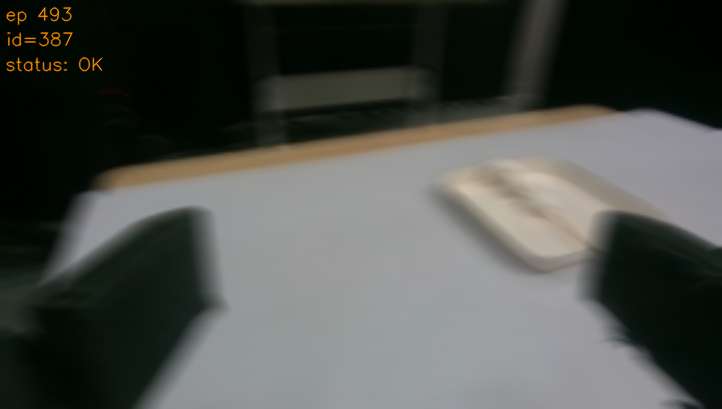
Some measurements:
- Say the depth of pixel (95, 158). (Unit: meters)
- Its depth is about 1.24m.
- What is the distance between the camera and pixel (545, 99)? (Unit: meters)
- I'd say 1.31m.
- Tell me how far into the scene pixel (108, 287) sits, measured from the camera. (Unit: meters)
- Estimated at 0.06m.
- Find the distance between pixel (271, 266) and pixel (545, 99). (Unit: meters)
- About 1.30m, straight-line.
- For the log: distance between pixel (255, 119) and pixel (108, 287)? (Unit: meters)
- It comes to 1.91m.
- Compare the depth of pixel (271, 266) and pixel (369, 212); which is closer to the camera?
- Going with pixel (271, 266).
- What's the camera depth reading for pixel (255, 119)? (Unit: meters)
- It's roughly 1.86m from the lens.
